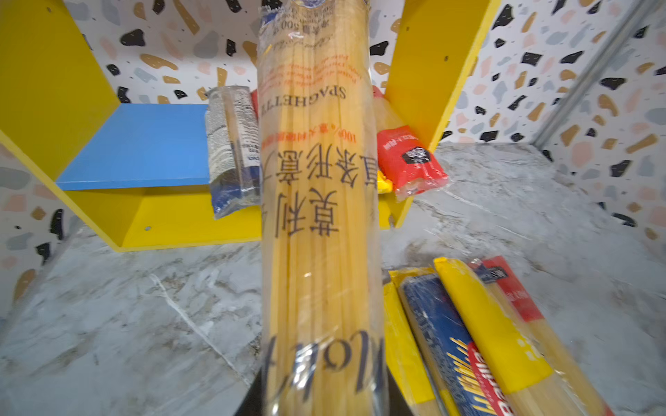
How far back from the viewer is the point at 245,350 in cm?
31.9

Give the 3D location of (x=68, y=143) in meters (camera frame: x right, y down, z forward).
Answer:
(-0.343, -0.093, 0.307)

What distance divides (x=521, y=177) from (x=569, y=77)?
284 millimetres

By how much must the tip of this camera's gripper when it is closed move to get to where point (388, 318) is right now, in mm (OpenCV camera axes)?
(86, 82, 237)

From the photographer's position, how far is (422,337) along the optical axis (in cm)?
31.3

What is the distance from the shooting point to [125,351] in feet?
1.01

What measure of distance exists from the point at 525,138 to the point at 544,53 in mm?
243

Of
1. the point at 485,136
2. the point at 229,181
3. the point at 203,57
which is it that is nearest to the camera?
the point at 229,181

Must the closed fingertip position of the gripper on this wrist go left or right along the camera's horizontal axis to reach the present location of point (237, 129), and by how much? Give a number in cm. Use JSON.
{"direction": "left", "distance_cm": 12.5}

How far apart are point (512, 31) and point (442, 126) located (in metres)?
0.44

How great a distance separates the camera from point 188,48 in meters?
0.48

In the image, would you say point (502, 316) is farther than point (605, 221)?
No

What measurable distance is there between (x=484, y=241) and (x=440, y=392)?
29.6cm

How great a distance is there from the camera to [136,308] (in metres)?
0.34

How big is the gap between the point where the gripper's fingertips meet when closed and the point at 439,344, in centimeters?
25.7

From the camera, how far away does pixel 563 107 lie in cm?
66.1

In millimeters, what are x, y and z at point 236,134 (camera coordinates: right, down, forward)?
(-125, -105, 315)

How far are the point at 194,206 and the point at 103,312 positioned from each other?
0.653 feet

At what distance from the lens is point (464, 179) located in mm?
584

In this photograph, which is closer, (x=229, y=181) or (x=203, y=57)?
(x=229, y=181)

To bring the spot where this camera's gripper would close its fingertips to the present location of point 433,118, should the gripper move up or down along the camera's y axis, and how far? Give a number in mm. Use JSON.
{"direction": "up", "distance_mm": 179}

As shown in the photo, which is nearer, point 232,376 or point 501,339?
point 501,339

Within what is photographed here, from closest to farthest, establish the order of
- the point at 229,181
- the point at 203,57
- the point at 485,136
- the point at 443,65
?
1. the point at 229,181
2. the point at 443,65
3. the point at 203,57
4. the point at 485,136

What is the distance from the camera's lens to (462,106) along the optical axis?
0.65m

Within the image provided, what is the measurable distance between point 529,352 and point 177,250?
52.0cm

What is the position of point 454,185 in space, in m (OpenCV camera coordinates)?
(0.307, -0.075, 0.566)

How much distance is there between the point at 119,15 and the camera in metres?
0.44
